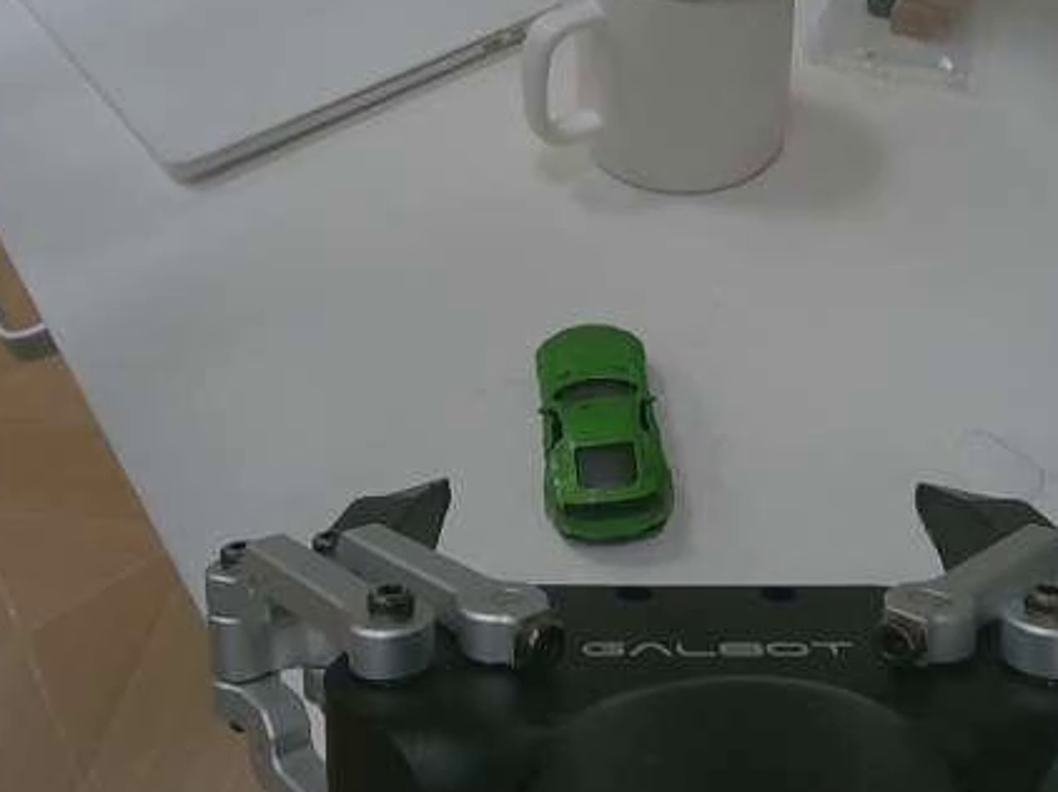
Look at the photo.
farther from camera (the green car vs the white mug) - the white mug
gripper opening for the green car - 1.4 inches
